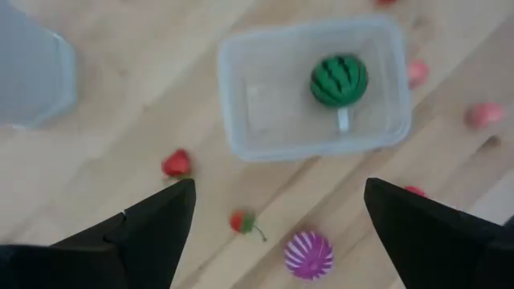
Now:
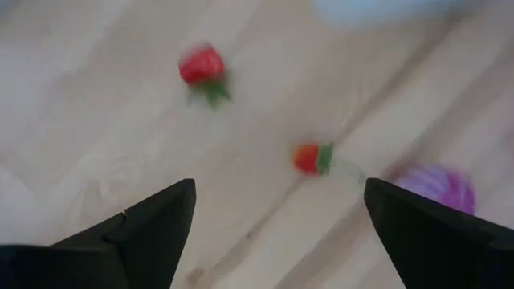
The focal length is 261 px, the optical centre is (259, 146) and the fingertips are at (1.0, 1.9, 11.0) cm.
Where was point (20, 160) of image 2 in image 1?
[55, 209]
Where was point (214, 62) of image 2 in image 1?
[183, 166]
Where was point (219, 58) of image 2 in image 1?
[187, 162]
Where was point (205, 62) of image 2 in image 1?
[178, 165]
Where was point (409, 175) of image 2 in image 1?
[294, 238]
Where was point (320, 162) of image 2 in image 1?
[245, 226]
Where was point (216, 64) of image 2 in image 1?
[184, 167]
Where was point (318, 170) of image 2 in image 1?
[243, 230]
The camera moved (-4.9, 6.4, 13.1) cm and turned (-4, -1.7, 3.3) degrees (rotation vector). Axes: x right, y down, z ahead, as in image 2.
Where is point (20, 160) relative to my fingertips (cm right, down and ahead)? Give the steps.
Same point in image 1: (55, 209)
Lens distortion: small
With the camera's turn undone = (55, 209) rotated by (4, 1.7, -3.3) degrees = (73, 200)
Disparity in x = 73 - 20 = 53 px
Pixels from centre = 73 - 259 = -186 px
Depth = (focal length × move right - pixels from centre × move ahead) / disparity = (261 × (-4.9) - (-186) × 13.1) / 53 = (-1278.9 - (-2436.6)) / 53 = 1157.7 / 53 = 21.8 cm
Right of the camera ≈ -20.2 cm
Down from the camera ≈ 1.2 cm
From the fingertips = (right, down, depth) - fingertips = (-20.2, 1.2, 21.8) - (1.0, 1.9, 11.0) = (-21.2, -0.7, 10.8) cm
Between the fingers? no
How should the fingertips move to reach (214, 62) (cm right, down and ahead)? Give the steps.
Same point in image 1: (183, 166)
Lens distortion: small
With the camera's turn undone = (183, 166) rotated by (4, 1.7, -3.3) degrees = (192, 152)
Disparity in y = 152 - 62 = 90 px
Pixels from centre = 152 - 146 = 6 px
Depth = (focal length × move down - pixels from centre × move ahead) / disparity = (261 × 6.4 - 6 × 13.1) / 90 = (1670.4 - 78.6) / 90 = 1591.8 / 90 = 17.7 cm
Right of the camera = (x - centre x) × depth / focal length = (214 - 259) × 17.7 / 261 = -3.1 cm
Down from the camera = (y - centre y) × depth / focal length = (62 - 146) × 17.7 / 261 = -5.7 cm
From the fingertips = (right, down, depth) - fingertips = (-3.1, -5.7, 17.7) - (1.0, 1.9, 11.0) = (-4.1, -7.6, 6.7) cm
Between the fingers? no
